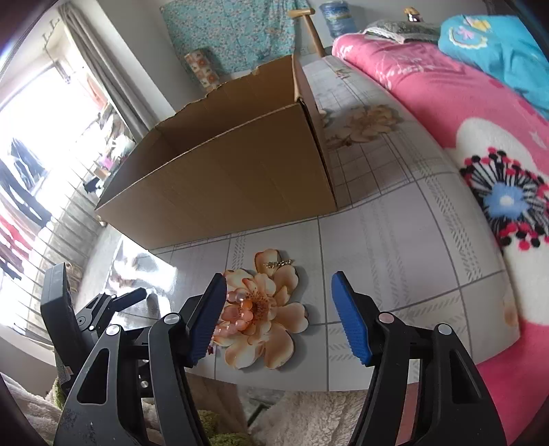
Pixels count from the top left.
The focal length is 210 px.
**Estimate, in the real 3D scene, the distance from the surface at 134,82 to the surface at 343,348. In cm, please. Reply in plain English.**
Estimated: 209.1 centimeters.

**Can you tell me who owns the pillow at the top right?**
No, I can't tell who owns the pillow from the photo.

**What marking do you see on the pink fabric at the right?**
A large flower with a blue centre

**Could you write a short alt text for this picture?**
Gripper over a table with a brown box

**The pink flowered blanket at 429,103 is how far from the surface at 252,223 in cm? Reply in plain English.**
Approximately 27.9 centimeters.

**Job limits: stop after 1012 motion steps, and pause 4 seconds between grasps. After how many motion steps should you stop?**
I should stop after 1012 motion steps.

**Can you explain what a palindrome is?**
A palindrome is a word or phrase that reads the same forwards and backwards.

